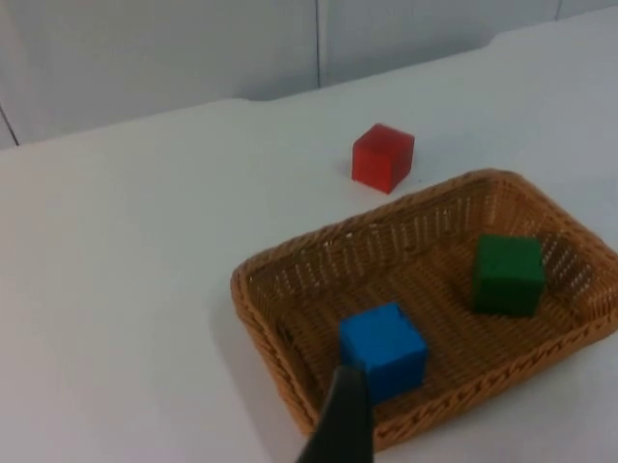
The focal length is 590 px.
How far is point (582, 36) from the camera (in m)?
0.889
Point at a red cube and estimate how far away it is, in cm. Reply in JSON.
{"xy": [382, 151], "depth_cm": 61.5}
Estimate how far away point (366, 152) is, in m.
0.623
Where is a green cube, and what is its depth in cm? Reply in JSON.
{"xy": [509, 274], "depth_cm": 47.3}
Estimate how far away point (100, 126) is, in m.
0.751
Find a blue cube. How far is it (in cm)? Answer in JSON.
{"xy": [380, 342], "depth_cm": 43.1}
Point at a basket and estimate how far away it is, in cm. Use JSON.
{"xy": [404, 253], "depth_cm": 55.0}
